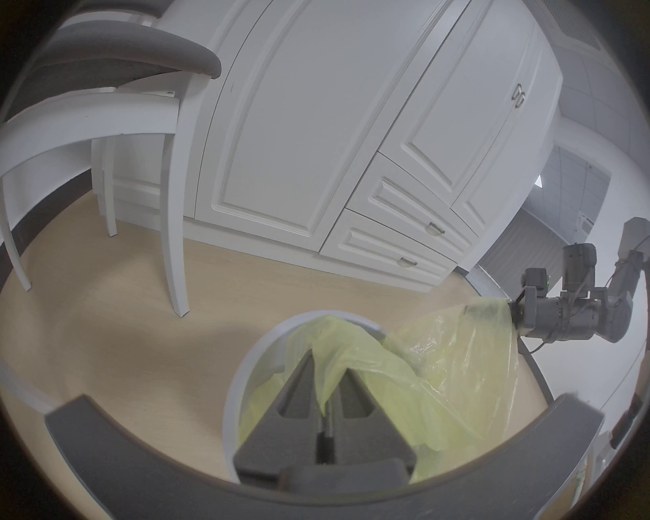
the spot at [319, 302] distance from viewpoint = 54.2 cm.
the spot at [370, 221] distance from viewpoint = 55.4 cm.
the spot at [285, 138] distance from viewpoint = 35.4 cm.
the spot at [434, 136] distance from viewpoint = 39.5 cm.
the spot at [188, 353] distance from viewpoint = 26.0 cm.
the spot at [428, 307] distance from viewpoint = 86.3 cm.
